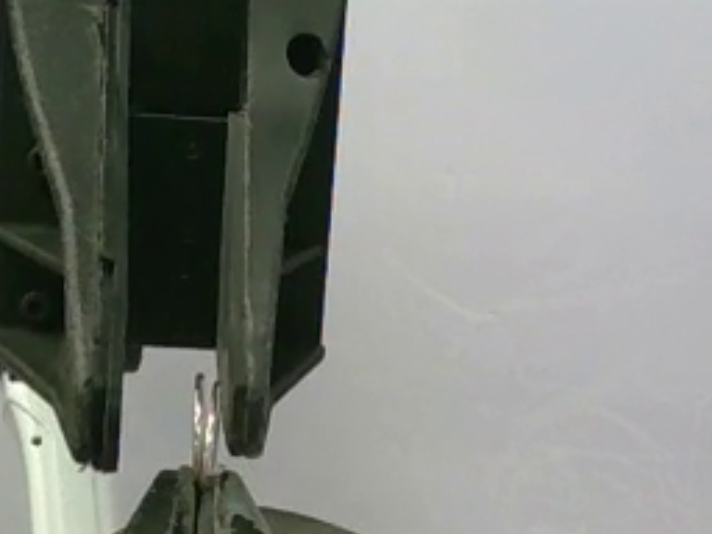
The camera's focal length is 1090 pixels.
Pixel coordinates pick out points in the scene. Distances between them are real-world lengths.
Calculate the distance from the spot at pixel <446, 499> to the spot at pixel <668, 301>. No need to be exact.
About 21 cm

I need to know: is the spot at pixel <463, 95> over 100 cm from the camera? (Y/N)
N

What depth does the camera see the spot at pixel <652, 90> at? No need to be exact.
About 78 cm

Which object lies further away from the lens, the spot at pixel <312, 248> or the spot at pixel <446, 499>?
The spot at pixel <446, 499>

The spot at pixel <432, 521> — depth? No need to be exact.
About 82 cm

Can you tell how far the spot at pixel <463, 196> is from the camera? No need to be exact.
About 79 cm

Depth of the spot at pixel <668, 301> from the viewer? No need to be exact.
About 80 cm

What distance separates the spot at pixel <463, 95> from the spot at pixel <652, 90>? No need to be exact.
About 13 cm

